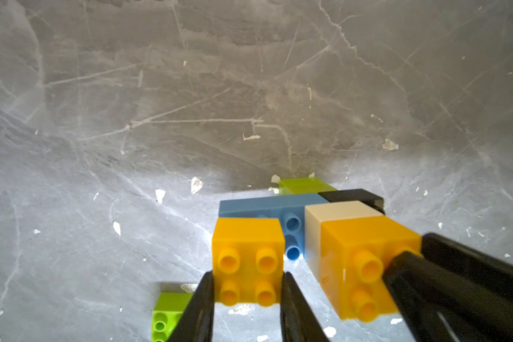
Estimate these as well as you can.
Q: If this were one lens of a stereo pair, which would show the smaller disparity between left and right images: the lime green lego located at (172,302) or the yellow brick located at (249,241)?
A. the yellow brick B. the lime green lego
A: B. the lime green lego
Q: Packing a shelf left to right in the order shown in the photo, does the yellow brick located at (249,241) go in after or before the lime green lego located at (172,302)?
A. after B. before
A: A. after
Q: If an ultrasonic sensor beside the lens pinged both, which echo would return last: the yellow brick located at (249,241) or the lime green lego located at (172,302)?
A. the lime green lego B. the yellow brick
A: A. the lime green lego
Q: Which way should the camera pan to bring the lime green lego located at (172,302) to the middle of the frame: left or right?
A. right B. left
A: B. left
